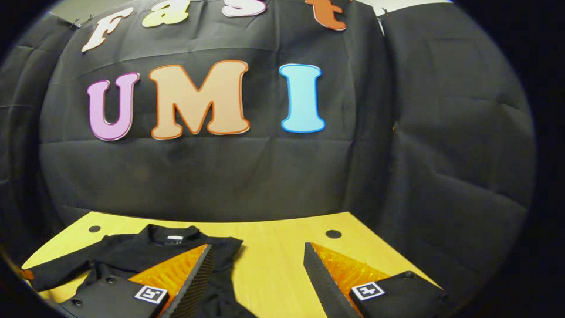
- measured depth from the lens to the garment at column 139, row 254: 12.4 in.
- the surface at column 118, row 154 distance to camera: 20.9 in.
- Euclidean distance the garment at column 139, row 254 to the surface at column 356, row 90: 37.7 in.
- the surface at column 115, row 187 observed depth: 21.1 in.
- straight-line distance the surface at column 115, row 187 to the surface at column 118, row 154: 5.9 in.
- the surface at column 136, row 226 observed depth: 18.8 in.
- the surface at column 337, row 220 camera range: 26.2 in.
